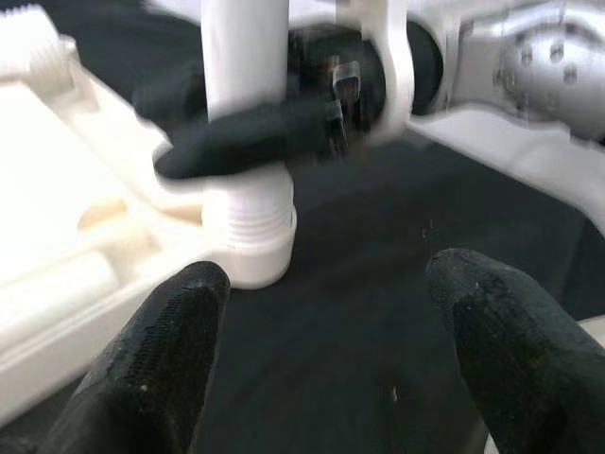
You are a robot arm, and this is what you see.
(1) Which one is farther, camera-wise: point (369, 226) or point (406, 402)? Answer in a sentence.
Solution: Point (369, 226), it's more distant.
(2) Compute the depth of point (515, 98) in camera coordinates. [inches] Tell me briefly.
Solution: Looks like 7.8 in.
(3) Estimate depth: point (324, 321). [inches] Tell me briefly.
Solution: About 9.6 in from the camera.
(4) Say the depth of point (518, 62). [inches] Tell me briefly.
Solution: Estimated at 7.4 in.
